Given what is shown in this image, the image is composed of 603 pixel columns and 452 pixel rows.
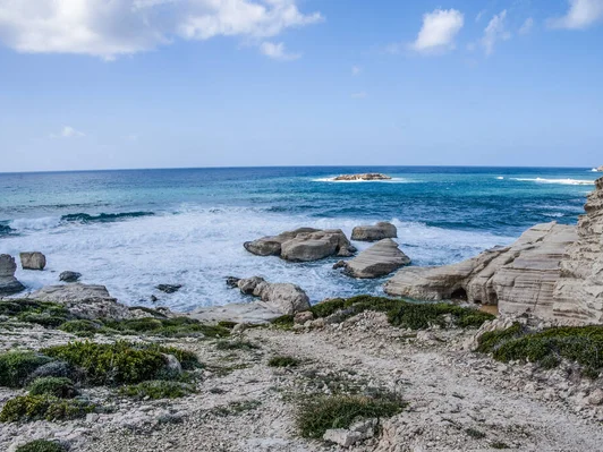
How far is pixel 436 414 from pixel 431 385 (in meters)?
1.81

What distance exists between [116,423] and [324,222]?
1622 inches

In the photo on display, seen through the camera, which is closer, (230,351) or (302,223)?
(230,351)

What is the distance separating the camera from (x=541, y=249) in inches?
733

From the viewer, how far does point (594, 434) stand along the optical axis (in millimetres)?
7133

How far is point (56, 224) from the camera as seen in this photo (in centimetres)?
4762

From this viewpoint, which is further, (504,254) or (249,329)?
(504,254)

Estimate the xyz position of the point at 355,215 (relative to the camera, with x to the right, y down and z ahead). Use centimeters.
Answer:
(635, -119, 5341)

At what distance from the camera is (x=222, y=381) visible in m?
9.90

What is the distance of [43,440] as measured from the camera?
6725 millimetres

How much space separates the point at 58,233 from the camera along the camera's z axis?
1629 inches

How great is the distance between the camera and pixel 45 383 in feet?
28.0

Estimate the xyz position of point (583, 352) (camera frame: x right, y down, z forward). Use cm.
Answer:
(591, 266, 942)

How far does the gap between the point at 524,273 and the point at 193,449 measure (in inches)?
568

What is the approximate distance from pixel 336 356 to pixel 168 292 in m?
14.9

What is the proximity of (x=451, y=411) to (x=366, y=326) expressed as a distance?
7088mm

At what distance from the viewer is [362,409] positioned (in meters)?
7.67

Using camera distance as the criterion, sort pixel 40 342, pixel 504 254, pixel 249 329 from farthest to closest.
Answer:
1. pixel 504 254
2. pixel 249 329
3. pixel 40 342

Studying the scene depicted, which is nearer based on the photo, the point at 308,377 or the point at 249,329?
the point at 308,377

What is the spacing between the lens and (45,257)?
31.9 metres

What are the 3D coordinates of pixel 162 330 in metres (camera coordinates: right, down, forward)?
(-4.58, 3.44, 15.11)

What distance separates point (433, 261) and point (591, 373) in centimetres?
2114

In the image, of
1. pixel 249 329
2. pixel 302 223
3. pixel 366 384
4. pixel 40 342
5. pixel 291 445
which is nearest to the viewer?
pixel 291 445
